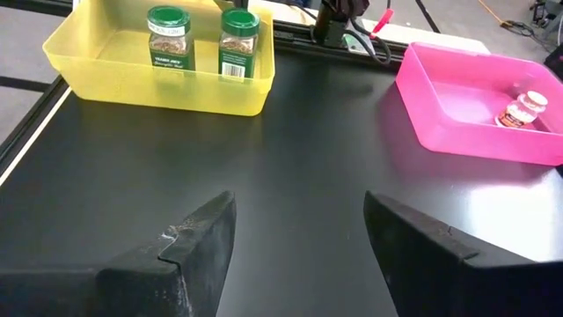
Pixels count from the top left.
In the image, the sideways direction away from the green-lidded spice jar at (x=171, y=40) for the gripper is right.
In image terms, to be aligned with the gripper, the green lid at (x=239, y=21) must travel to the right.
